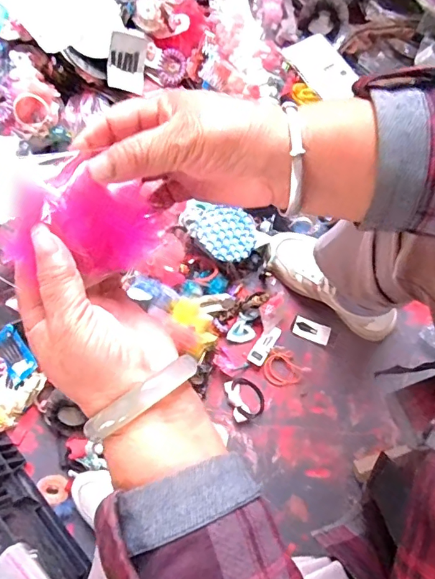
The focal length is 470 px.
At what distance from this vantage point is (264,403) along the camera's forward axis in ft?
2.49

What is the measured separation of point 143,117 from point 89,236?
7.9 cm

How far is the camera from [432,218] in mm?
287

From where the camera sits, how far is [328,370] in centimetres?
77.3

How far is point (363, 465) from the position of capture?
2.349 ft

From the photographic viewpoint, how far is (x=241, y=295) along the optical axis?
79.7 centimetres

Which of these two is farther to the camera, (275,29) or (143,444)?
(275,29)

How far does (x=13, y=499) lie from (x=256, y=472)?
36.2 centimetres

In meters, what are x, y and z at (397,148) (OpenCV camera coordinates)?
(0.099, -0.077, 0.260)

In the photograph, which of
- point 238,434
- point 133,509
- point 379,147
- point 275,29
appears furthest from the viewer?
point 275,29

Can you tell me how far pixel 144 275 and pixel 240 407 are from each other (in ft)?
0.86

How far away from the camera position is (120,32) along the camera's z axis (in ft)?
2.48

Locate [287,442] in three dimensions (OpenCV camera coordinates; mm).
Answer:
(115, 251, 755)

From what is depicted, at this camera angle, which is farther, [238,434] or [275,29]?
[275,29]

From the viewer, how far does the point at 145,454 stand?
24.2 centimetres

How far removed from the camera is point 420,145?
0.854ft

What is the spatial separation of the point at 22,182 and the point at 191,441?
24.85 inches

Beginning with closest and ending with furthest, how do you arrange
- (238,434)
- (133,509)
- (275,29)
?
(133,509) → (238,434) → (275,29)

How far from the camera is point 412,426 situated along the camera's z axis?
0.36m

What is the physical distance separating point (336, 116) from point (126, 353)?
17.5cm

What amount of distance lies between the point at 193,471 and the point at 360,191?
187 millimetres

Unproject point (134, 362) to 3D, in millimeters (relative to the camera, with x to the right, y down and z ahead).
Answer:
(-46, 40, 257)

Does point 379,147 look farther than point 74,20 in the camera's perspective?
No
